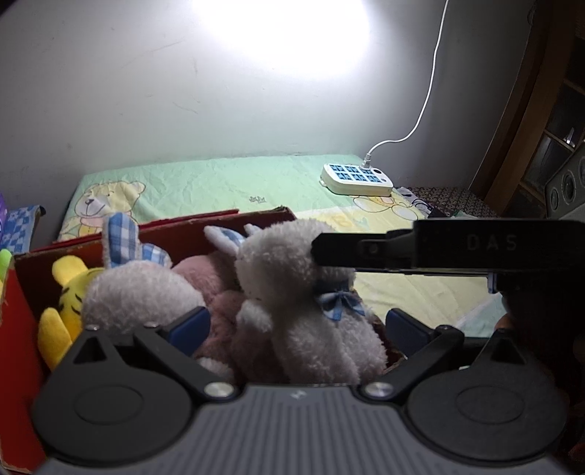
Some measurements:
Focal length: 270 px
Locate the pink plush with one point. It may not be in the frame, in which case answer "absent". <208, 278>
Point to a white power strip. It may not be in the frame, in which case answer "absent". <357, 179>
